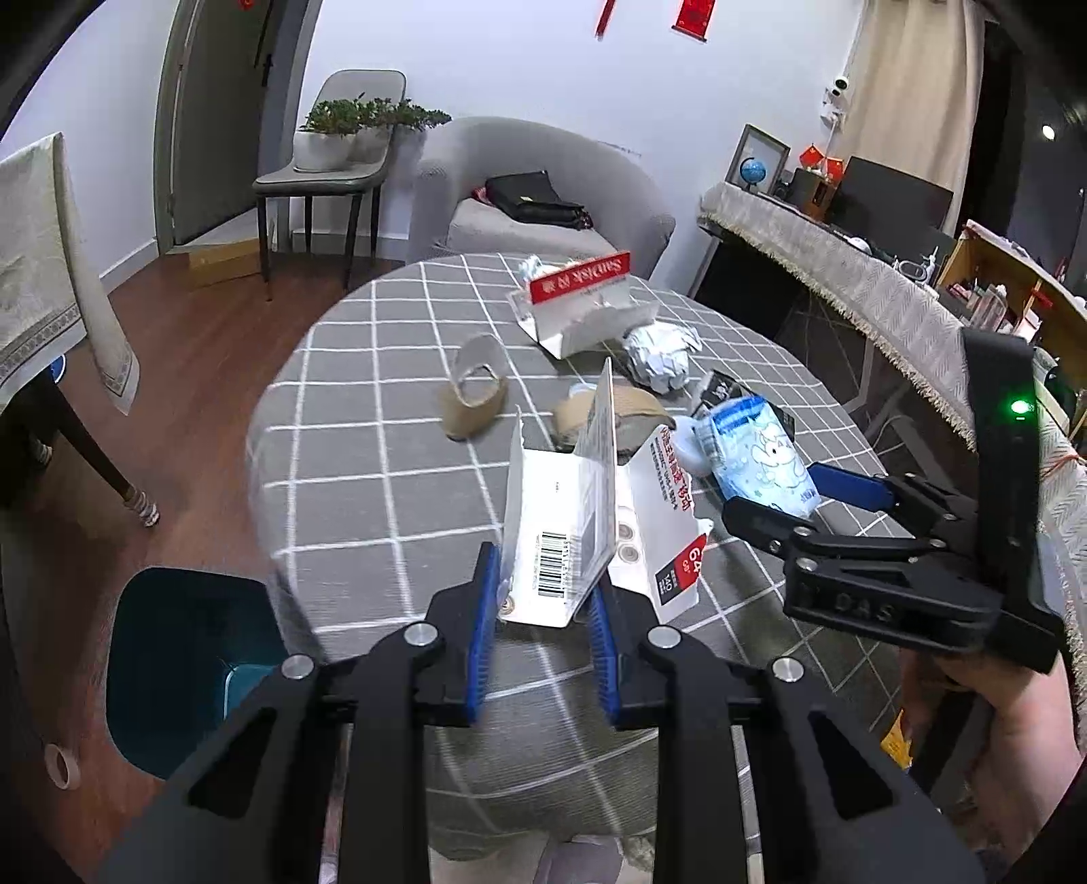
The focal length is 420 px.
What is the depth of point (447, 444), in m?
0.19
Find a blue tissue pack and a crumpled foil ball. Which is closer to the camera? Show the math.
Blue tissue pack: pixel (765, 463), depth ≈ 20.4 cm
Crumpled foil ball: pixel (660, 354), depth ≈ 24.5 cm
Comparison: 20.4 < 24.5
Closer to the camera: blue tissue pack
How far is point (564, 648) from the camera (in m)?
0.13
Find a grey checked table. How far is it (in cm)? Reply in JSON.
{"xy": [354, 422], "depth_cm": 18.2}
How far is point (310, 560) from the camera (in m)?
0.13
